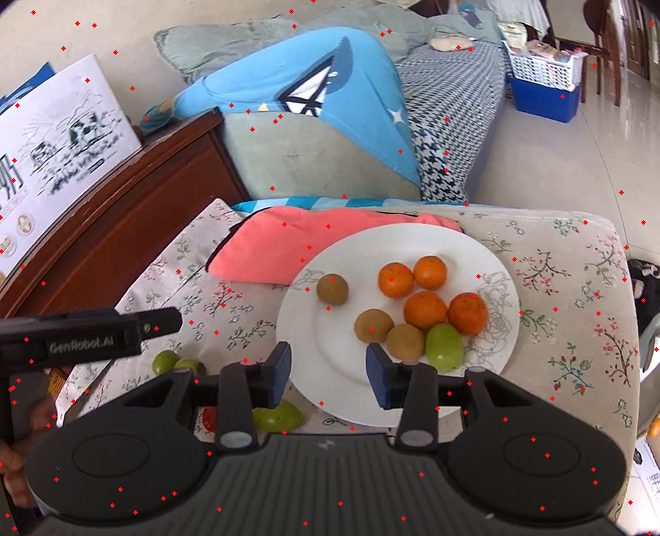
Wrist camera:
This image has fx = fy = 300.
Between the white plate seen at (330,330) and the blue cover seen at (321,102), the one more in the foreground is the white plate.
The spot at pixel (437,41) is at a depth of 109.2 cm.
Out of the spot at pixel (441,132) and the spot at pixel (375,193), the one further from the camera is the spot at pixel (441,132).
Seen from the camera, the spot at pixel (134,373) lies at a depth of 30.7 cm.
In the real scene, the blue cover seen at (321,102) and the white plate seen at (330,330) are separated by 27.7 cm, point to point.
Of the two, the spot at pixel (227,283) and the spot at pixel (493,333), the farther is the spot at pixel (227,283).
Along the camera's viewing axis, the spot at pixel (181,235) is 43.8 cm out.
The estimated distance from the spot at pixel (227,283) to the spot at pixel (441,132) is 44.5 cm.
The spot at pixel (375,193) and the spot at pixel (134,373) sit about 39.6 cm from each other.
